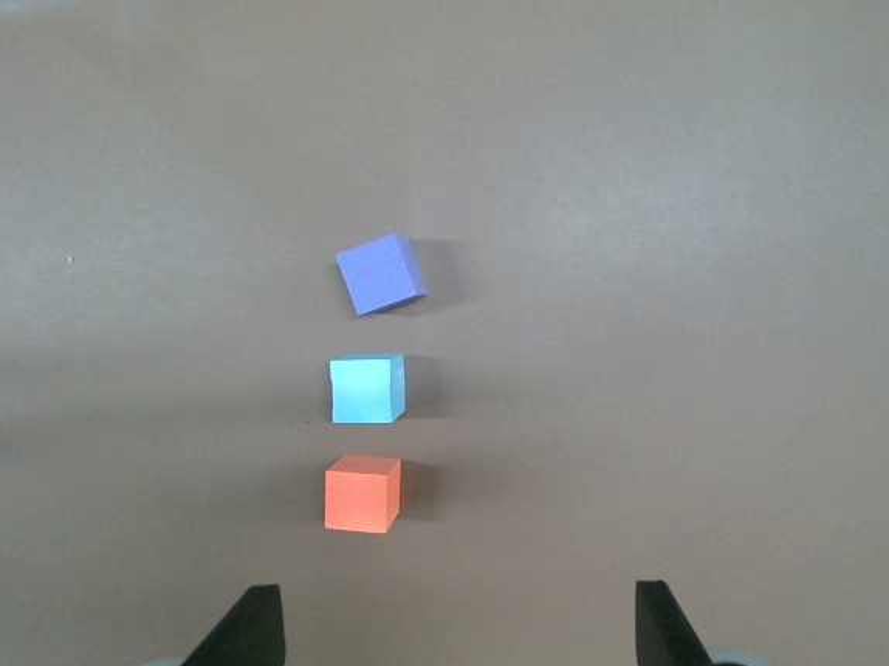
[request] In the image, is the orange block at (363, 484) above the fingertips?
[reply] Yes.
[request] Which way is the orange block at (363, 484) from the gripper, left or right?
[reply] Relative to the end effector, the orange block at (363, 484) falls on the left.
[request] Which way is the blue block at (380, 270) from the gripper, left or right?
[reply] Relative to the end effector, the blue block at (380, 270) falls on the left.
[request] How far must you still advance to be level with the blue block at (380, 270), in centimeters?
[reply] The remaining forward travel before the fingers are even with the blue block at (380, 270) is 40.4 cm.
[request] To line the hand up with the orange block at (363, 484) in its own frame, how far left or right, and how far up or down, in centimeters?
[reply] Aligning the claw with the orange block at (363, 484) in the gripper's own frame takes 12.0 cm left and 9.8 cm down.
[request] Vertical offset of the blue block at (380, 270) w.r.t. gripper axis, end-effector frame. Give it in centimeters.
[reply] In the end effector frame, the vertical misalignment between the approach axis and the blue block at (380, 270) is 10.9 cm up.
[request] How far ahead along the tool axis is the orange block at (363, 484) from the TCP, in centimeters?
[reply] The fingertips would draw even with the orange block at (363, 484) after a forward move of 42.1 cm.
